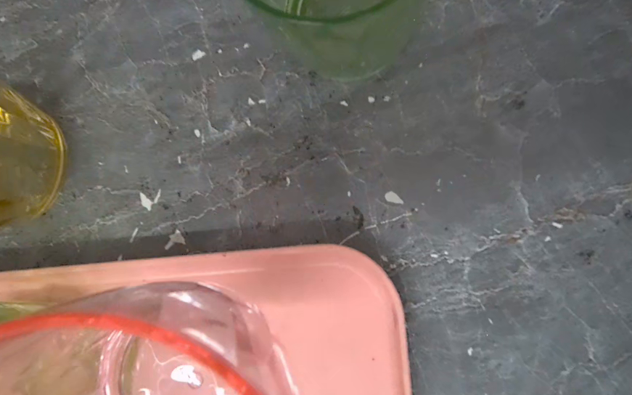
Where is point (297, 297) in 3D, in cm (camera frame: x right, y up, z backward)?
(-0.9, -4.5, -23.4)

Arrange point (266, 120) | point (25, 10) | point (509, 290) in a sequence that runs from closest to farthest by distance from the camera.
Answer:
point (509, 290)
point (266, 120)
point (25, 10)

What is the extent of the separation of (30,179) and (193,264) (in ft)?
0.277

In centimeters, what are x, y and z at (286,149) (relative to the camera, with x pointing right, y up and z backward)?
(-1.5, 2.2, -24.5)

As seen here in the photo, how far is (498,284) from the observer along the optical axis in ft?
0.737

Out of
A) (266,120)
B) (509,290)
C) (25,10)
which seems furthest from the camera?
(25,10)

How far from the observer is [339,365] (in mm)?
228

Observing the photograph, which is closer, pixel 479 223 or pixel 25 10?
pixel 479 223

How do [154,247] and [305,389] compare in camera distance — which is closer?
[305,389]

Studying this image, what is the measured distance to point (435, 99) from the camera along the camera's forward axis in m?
0.236

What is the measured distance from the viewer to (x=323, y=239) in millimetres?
238

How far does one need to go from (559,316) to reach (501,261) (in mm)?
34

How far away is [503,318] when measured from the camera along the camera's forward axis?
22.3 centimetres

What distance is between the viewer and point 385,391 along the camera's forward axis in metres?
0.225

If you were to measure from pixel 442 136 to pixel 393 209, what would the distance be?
1.59 inches

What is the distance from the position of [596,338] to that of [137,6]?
274mm

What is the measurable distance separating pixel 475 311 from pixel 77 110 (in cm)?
22.6

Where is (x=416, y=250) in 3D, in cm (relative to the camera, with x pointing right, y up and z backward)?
(4.7, -2.4, -23.1)

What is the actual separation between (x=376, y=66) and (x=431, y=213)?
69 mm

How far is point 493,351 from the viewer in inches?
8.77

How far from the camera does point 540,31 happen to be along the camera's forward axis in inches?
9.12

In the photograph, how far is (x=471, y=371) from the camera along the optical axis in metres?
0.223

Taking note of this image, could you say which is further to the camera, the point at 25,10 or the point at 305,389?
the point at 25,10
